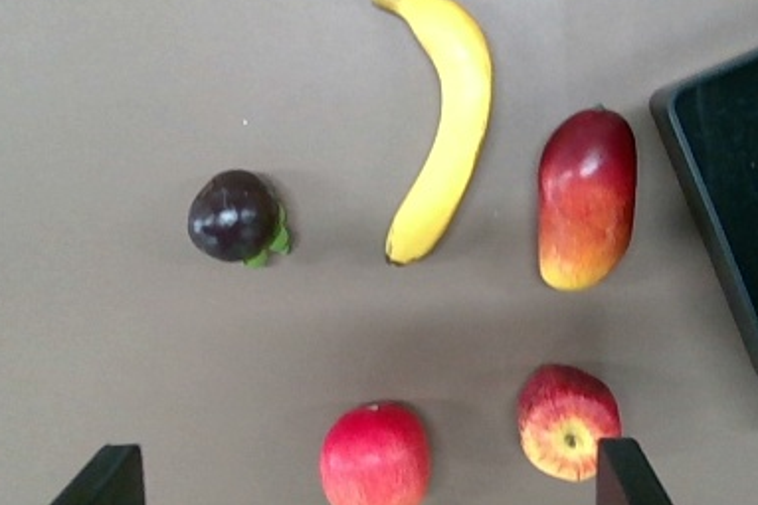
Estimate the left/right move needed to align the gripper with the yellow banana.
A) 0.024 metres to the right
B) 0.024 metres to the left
A) 0.024 metres to the right
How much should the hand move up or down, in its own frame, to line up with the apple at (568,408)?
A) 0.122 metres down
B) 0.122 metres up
A) 0.122 metres down
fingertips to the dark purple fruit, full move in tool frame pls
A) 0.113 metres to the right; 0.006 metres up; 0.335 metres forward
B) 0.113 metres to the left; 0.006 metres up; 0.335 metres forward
B) 0.113 metres to the left; 0.006 metres up; 0.335 metres forward
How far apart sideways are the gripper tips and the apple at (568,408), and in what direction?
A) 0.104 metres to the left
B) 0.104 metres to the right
B) 0.104 metres to the right
